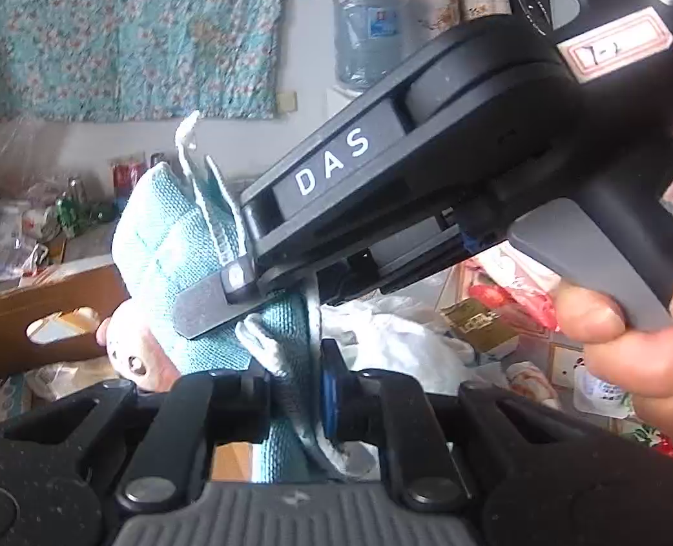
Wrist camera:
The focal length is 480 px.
Question: Estimate the depth separation of the surface at (x=224, y=50) relative to the surface at (x=454, y=403). Use metres. Return JSON.
Answer: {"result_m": 1.57}

Question: What's the length of the vector from the surface at (x=37, y=146) to the surface at (x=224, y=50), in metres? Return JSON.
Answer: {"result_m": 0.89}

Question: Tell me the distance between the surface at (x=647, y=497) and the surface at (x=49, y=213). Use metres. Return JSON.
Answer: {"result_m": 1.97}

Question: Which object, the surface at (x=647, y=497) or the surface at (x=37, y=146), has more distance to the camera? Return JSON.
Answer: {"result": "surface at (x=37, y=146)"}

Question: Quick one: the surface at (x=448, y=408) nearer the lens than the surface at (x=49, y=213)? Return JSON.
Answer: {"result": true}

Question: How far do you reckon the surface at (x=448, y=408) is from the surface at (x=186, y=24), in metres? Return JSON.
Answer: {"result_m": 1.84}

Question: Checking: how far is the surface at (x=186, y=24) from my camera right now, in metres? Return JSON.
Answer: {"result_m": 1.56}

